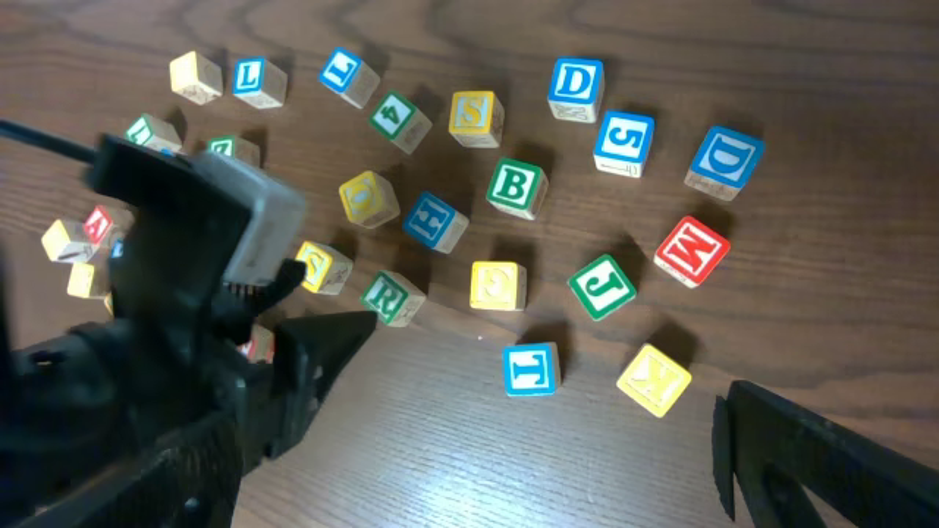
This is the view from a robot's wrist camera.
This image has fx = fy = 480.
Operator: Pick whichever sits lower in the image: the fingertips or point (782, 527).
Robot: Point (782, 527).
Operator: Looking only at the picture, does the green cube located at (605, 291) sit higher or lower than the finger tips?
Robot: Higher.
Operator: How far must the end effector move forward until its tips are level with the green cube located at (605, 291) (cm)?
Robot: 18 cm.
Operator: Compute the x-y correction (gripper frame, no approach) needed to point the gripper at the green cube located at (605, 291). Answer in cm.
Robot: 8 cm to the right / 6 cm down.
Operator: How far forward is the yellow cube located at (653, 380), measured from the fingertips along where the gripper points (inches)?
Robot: 6 in.
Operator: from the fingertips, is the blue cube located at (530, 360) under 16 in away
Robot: Yes.
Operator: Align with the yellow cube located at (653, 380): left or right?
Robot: Right.
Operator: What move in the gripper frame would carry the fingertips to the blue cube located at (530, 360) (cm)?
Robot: 4 cm to the right / 10 cm down / 17 cm forward.
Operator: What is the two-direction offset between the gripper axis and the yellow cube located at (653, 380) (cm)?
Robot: 11 cm to the right / 10 cm down.
